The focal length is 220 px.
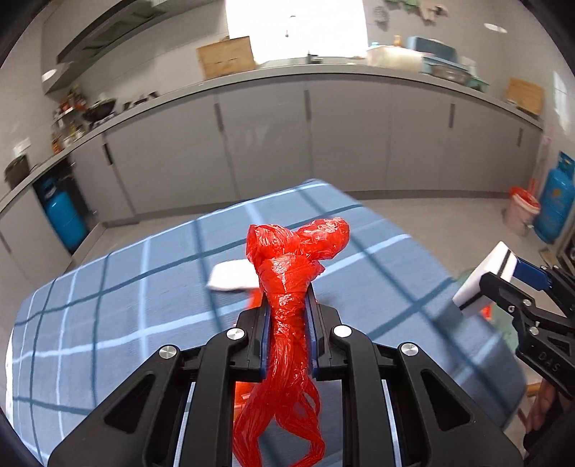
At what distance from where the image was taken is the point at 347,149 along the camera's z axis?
1041 mm

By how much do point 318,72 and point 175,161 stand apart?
0.877 meters

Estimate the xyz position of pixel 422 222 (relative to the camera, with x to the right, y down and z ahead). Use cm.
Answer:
(75.7, -7.7, 105.6)

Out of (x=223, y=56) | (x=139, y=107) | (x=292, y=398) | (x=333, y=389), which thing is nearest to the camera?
(x=292, y=398)

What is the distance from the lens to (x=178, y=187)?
1197 mm

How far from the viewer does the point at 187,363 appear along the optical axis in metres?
0.064

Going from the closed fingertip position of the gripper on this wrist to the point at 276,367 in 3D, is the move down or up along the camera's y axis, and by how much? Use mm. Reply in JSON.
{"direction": "down", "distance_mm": 24}

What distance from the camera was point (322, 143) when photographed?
1030 mm

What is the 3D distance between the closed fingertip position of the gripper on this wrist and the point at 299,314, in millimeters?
35

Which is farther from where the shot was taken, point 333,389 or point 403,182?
point 403,182

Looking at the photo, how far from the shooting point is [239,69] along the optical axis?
108.7cm

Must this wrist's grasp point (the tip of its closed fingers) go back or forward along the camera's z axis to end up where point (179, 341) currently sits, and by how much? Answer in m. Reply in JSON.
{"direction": "forward", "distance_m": 0.083}

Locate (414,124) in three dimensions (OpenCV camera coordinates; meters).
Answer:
(0.676, -0.581, 0.909)

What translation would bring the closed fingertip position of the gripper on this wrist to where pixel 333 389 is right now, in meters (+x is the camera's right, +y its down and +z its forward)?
(0.045, 0.106, 0.035)

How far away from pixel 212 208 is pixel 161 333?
1151 mm

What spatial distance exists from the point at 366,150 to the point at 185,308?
109.7cm

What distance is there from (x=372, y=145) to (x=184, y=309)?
111.1 centimetres

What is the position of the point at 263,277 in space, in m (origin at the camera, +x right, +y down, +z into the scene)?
(-0.010, 0.020, 0.106)

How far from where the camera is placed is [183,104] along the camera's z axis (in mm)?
882

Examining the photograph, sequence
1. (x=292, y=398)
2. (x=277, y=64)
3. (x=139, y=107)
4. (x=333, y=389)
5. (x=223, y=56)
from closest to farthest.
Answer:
(x=292, y=398) < (x=333, y=389) < (x=139, y=107) < (x=223, y=56) < (x=277, y=64)

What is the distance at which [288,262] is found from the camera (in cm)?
10.8

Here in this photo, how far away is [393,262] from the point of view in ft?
0.886

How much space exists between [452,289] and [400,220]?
38.34 inches

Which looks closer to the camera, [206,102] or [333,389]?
[333,389]

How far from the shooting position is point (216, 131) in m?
0.988

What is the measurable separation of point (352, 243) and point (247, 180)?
96.6cm
